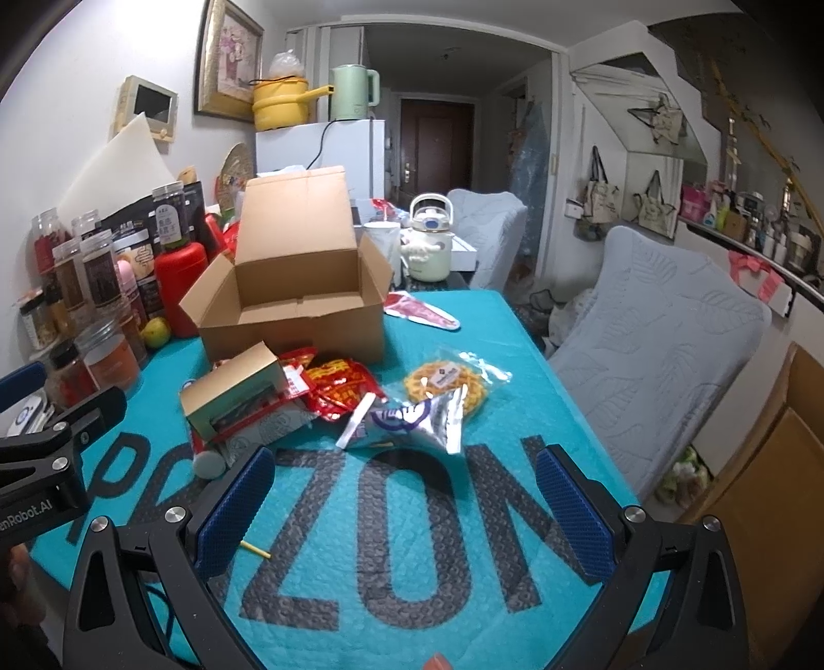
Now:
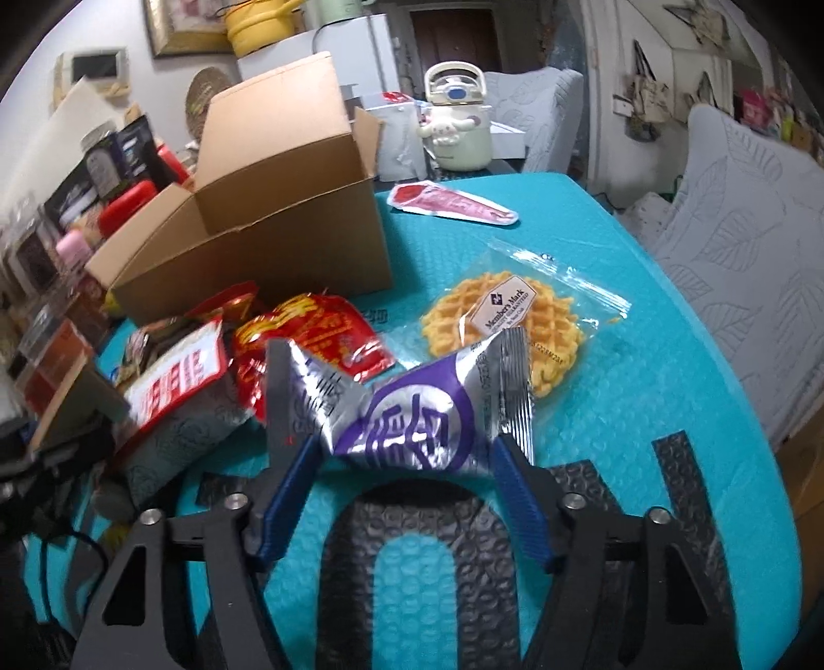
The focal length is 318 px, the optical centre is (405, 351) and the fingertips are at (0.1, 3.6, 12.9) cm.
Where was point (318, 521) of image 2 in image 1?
[353, 468]
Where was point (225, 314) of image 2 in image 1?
[298, 362]
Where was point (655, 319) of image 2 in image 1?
[531, 384]
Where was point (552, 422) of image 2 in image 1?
[466, 427]
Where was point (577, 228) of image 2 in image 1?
[496, 333]
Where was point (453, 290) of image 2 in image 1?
[419, 367]
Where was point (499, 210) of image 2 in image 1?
[448, 319]
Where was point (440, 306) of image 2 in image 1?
[413, 374]
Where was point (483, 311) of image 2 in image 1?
[435, 376]
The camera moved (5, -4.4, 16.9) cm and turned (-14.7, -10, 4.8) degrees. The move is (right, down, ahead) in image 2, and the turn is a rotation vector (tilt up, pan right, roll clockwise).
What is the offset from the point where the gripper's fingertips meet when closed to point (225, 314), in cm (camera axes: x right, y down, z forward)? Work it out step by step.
Same point in image 1: (298, 362)
Lens distortion: too large to triangulate
Estimated depth: about 17.4 cm
Right of the camera: about -11.2 cm
Down from the camera: about -2.3 cm
Offset = (right, down, depth) - fingertips = (-11.2, -2.3, 17.4) - (0.1, 3.6, 12.9) = (-11.3, -5.9, 4.5) cm
Is that point where the fingertips would close? no
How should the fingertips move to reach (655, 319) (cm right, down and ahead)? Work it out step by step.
Same point in image 1: (531, 384)
Lens distortion: too large to triangulate
Estimated depth: about 16.4 cm
Right of the camera: about 16.9 cm
Down from the camera: about -2.2 cm
Offset = (right, down, depth) - fingertips = (16.9, -2.2, 16.4) - (0.1, 3.6, 12.9) = (16.8, -5.8, 3.5) cm
Is that point where the fingertips would close? no
